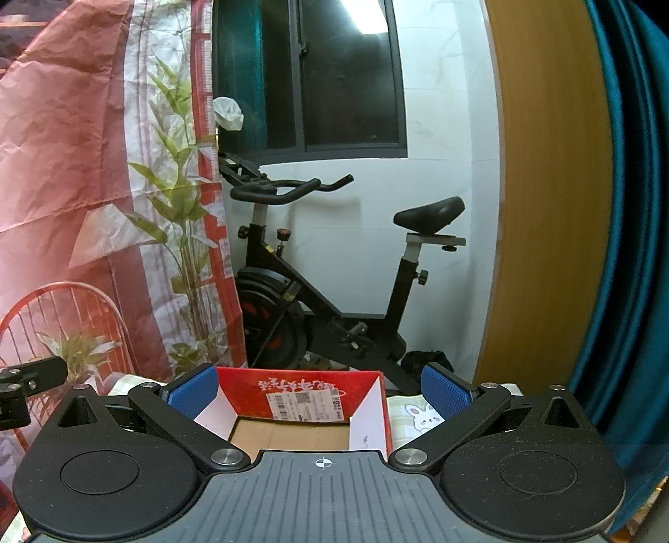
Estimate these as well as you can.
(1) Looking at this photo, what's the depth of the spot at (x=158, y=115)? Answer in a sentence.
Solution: The spot at (x=158, y=115) has a depth from the camera of 70.2 cm.
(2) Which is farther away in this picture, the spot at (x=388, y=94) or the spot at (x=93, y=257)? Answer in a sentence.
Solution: In this photo, of the spot at (x=388, y=94) and the spot at (x=93, y=257), the more distant one is the spot at (x=388, y=94).
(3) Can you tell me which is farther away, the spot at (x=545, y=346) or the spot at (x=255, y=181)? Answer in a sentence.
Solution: Checking the spot at (x=545, y=346) against the spot at (x=255, y=181), the farther from the camera turns out to be the spot at (x=255, y=181).
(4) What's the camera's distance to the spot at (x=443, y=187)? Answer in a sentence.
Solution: Seen from the camera, the spot at (x=443, y=187) lies at a depth of 115.3 cm.
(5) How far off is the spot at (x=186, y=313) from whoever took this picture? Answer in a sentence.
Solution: The distance between the lens and the spot at (x=186, y=313) is 93.5 cm.
